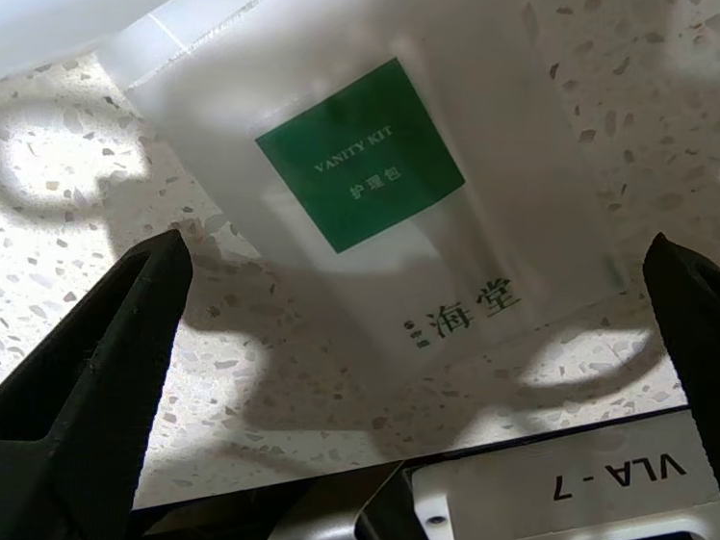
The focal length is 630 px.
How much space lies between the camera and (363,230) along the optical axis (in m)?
0.131

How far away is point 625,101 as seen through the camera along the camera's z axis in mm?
114

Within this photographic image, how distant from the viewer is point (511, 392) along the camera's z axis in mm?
162

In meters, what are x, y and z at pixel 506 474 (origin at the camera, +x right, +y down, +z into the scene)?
(0.073, 0.101, 0.304)

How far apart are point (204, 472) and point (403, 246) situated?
0.098 metres

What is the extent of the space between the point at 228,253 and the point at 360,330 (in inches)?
1.42

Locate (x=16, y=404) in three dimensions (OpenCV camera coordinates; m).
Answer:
(-0.050, 0.020, 0.091)

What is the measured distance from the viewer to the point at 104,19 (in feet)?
0.348

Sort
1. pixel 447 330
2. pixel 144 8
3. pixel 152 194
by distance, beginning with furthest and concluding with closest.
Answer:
pixel 447 330
pixel 152 194
pixel 144 8

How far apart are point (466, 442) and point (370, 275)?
0.067 metres

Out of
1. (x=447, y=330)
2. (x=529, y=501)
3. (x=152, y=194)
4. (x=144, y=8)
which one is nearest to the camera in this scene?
(x=144, y=8)

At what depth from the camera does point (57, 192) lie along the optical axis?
0.413 feet

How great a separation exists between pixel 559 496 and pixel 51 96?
26.7 centimetres

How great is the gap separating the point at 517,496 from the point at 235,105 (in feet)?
0.810

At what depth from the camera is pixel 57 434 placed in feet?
0.279

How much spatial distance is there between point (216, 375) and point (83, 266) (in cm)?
4.2

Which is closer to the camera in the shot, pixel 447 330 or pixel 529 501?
pixel 447 330

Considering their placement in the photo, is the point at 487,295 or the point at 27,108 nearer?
the point at 27,108

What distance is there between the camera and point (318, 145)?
0.391 feet

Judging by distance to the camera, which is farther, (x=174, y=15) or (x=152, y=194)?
(x=152, y=194)

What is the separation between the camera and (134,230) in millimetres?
131

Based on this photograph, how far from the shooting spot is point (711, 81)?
0.112m

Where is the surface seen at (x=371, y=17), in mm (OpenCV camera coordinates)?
(2, -42, 105)
